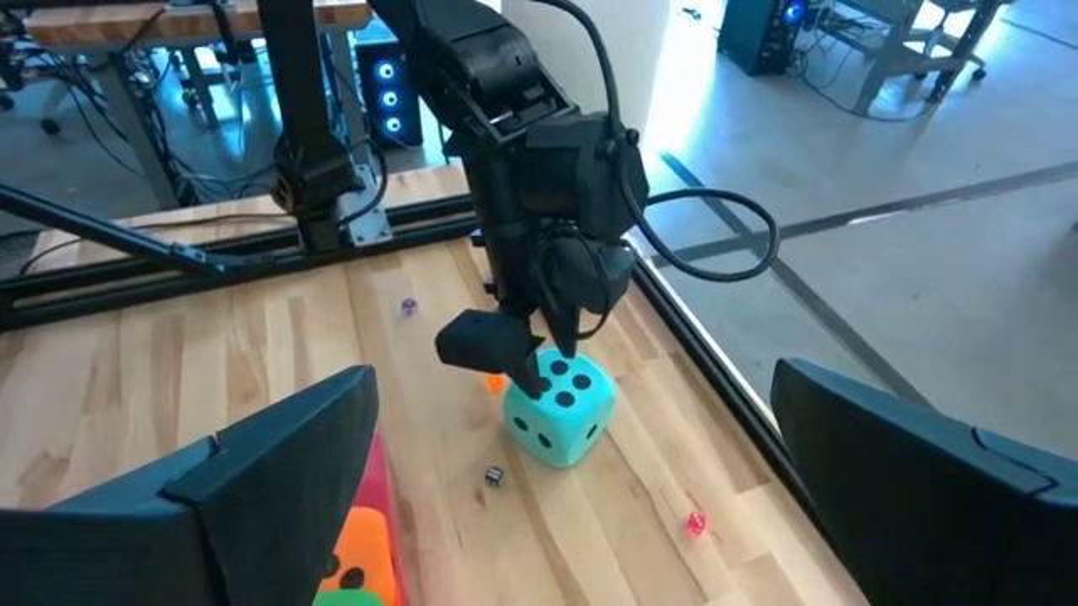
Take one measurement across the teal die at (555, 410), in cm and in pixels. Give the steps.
Actual size ≈ 10.5 cm
Endpoints: (525, 448), (595, 363)
Size in the image = √((595 − 525)² + (448 − 363)²) = 110 px
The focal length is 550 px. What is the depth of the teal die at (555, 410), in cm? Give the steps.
Depth = focal length × actual size ÷ size in the image = 550 × 10.5 ÷ 110 = 52.5 cm
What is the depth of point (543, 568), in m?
0.46
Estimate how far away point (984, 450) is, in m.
0.07
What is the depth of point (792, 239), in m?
2.20
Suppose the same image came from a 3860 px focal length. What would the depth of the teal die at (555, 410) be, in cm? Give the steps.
Depth = focal length × actual size ÷ size in the image = 3860 × 10.5 ÷ 110 = 368.5 cm
